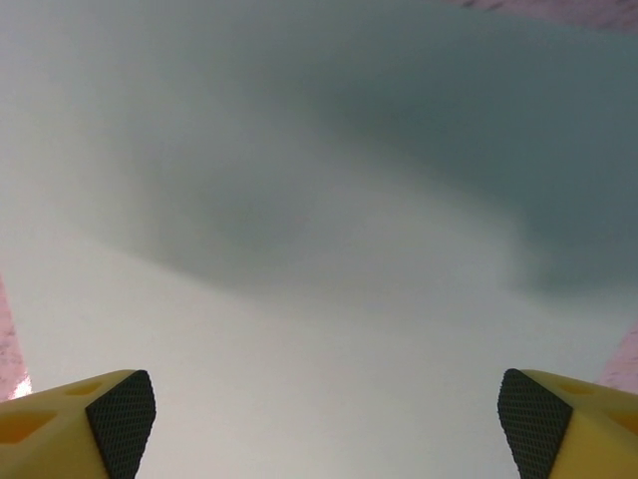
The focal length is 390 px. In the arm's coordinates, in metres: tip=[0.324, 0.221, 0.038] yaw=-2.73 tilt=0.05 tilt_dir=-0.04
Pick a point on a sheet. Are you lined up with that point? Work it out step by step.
Sheet: pixel (319, 299)
Where the gripper would land: (329, 315)
Gap right in the picture ≈ -0.003 m
Gap up in the picture ≈ 0.006 m
Picture right, in the arm's axes = (cos(yaw), sin(yaw)) = (cos(-2.73), sin(-2.73)) = (-0.916, -0.400)
Picture up, in the arm's axes = (-sin(yaw), cos(yaw)) = (0.400, -0.916)
Move = gap right · picture right + gap up · picture up = -0.003 · (-0.916, -0.400) + 0.006 · (0.400, -0.916) = (0.005, -0.004) m
New position = tip + move = (0.324, 0.221) + (0.005, -0.004) = (0.329, 0.217) m
Distance to move = √(0.005² + (-0.004)²) = 0.006 m
Lined up (within 0.02 m)? 0.006 < 0.02, so yes
